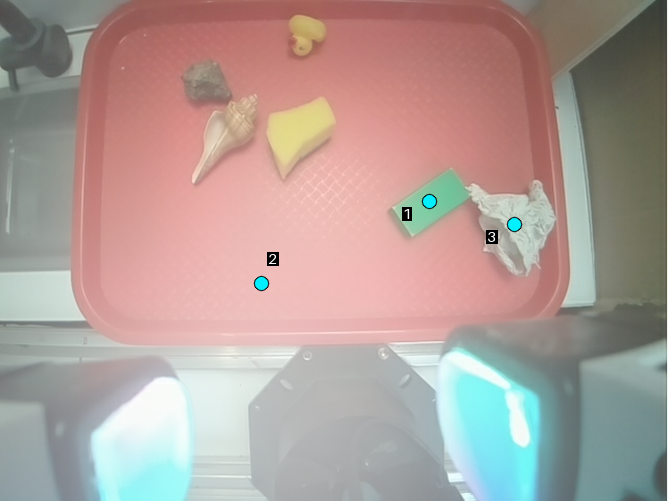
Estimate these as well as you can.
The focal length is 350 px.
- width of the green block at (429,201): 1.2 inches
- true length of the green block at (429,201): 2.6 inches
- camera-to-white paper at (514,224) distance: 11.0 inches
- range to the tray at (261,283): 11.6 inches
